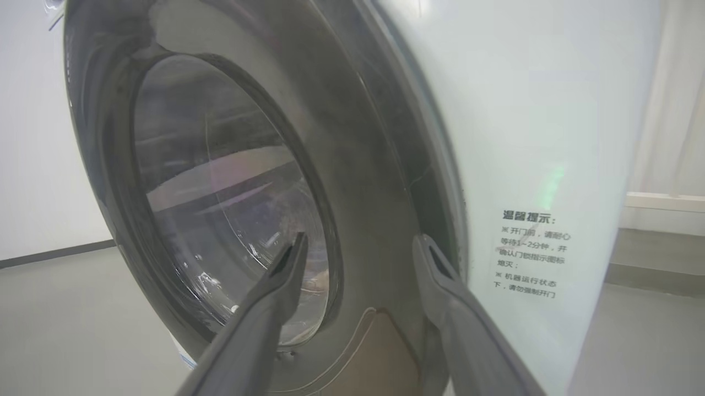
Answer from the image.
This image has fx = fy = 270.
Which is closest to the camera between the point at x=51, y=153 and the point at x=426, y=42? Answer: Depth-wise, of the point at x=51, y=153 and the point at x=426, y=42, the nearer is the point at x=426, y=42.
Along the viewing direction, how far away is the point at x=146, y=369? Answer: Relative to the camera, the point at x=146, y=369 sits at a depth of 630 millimetres.
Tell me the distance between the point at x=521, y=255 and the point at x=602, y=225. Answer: The straight-line distance between the point at x=521, y=255 and the point at x=602, y=225 is 35 millimetres.
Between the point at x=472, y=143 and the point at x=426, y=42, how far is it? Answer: distance from the point at x=426, y=42 to the point at x=472, y=143 is roughly 52 millimetres
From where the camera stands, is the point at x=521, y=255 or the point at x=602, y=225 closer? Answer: Comparing the point at x=521, y=255 with the point at x=602, y=225, the nearer to the camera is the point at x=602, y=225.
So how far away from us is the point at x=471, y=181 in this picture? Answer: The picture puts the point at x=471, y=181 at a depth of 134 millimetres.
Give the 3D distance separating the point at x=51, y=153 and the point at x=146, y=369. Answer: In the real scene, the point at x=51, y=153 and the point at x=146, y=369 are separated by 1144 millimetres, point to point.
